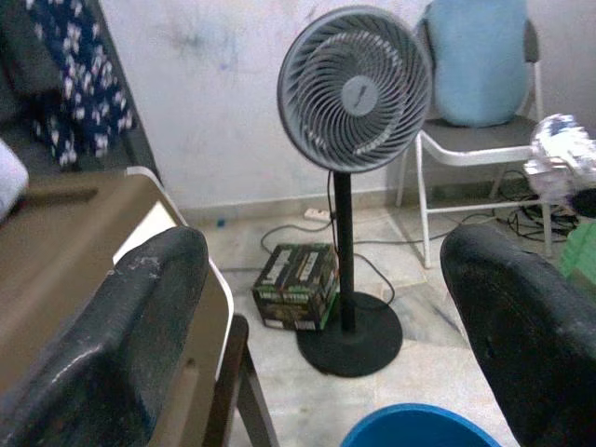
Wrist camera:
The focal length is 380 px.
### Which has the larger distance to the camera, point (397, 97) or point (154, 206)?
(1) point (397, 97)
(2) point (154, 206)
1

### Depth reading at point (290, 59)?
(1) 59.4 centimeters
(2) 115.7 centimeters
1

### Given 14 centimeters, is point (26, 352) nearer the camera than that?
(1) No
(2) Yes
1

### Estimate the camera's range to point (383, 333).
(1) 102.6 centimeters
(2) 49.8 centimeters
1

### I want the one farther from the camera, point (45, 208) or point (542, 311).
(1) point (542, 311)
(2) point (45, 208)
2

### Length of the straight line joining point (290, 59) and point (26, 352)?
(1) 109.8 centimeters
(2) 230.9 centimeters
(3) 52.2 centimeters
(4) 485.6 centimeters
3

